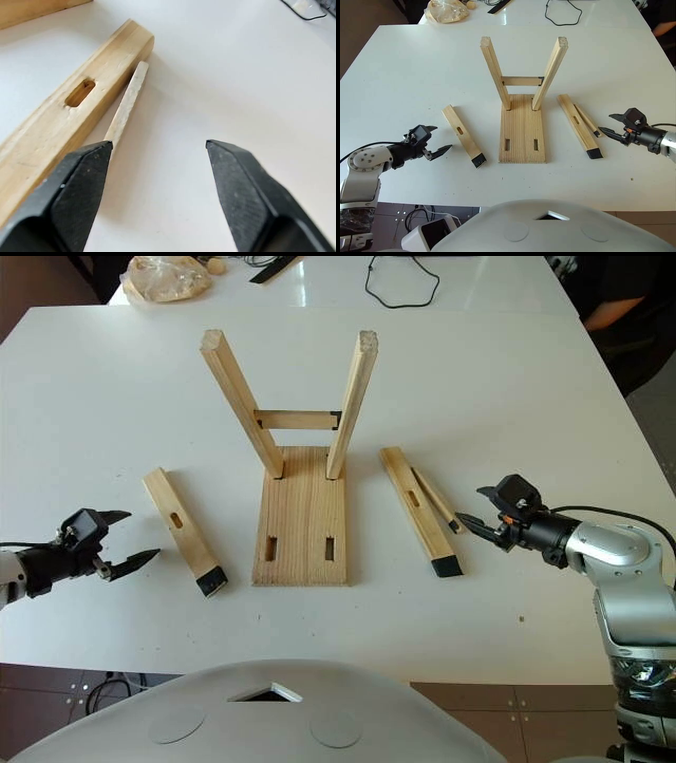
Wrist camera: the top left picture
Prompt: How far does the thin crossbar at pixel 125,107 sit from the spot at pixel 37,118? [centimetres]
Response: Roughly 5.7cm in a straight line.

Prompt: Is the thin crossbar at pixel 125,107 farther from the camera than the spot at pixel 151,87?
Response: no

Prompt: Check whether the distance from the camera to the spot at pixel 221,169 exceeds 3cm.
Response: yes

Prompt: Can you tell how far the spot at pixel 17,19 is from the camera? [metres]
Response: 0.141m from the camera.

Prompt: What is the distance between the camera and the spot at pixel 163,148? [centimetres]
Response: Its depth is about 14.8cm.

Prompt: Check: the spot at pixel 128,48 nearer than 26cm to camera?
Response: yes

